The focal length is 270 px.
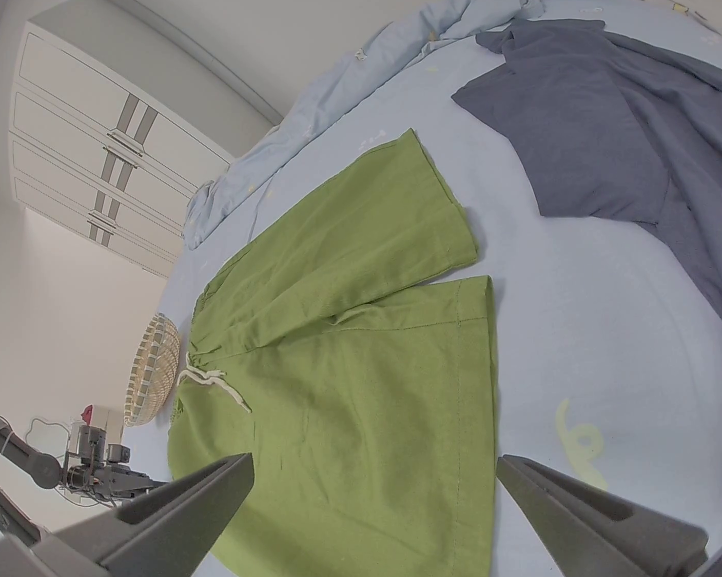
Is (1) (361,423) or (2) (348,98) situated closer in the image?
(1) (361,423)

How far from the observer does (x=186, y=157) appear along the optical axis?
1182mm

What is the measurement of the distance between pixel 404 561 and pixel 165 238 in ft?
7.245

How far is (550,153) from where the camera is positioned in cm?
18.7

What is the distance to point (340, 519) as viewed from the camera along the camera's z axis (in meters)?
0.145

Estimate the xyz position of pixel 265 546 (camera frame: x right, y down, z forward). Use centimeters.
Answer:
(-8.3, 20.8, 14.9)

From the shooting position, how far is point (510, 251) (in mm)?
177

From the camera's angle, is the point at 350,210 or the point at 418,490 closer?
the point at 418,490

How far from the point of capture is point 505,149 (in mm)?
229

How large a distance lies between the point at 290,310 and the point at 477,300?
0.538 ft

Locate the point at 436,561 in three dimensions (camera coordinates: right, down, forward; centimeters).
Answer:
(4.2, 15.1, 9.8)

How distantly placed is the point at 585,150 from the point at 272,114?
178.5 cm

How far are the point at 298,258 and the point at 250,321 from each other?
0.089 meters

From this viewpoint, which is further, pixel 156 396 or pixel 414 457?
pixel 156 396

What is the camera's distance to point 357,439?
0.171 metres

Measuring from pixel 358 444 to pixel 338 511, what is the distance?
0.053 m

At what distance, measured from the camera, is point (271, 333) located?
26.0cm

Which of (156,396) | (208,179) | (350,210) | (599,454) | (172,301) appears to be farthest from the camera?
(208,179)

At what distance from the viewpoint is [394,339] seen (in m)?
0.195

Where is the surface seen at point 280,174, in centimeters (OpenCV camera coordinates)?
(-19.8, -28.6, 63.7)

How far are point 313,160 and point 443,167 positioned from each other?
350mm

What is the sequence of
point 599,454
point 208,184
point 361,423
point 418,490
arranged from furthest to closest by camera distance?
point 208,184, point 361,423, point 418,490, point 599,454

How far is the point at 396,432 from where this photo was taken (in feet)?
0.510
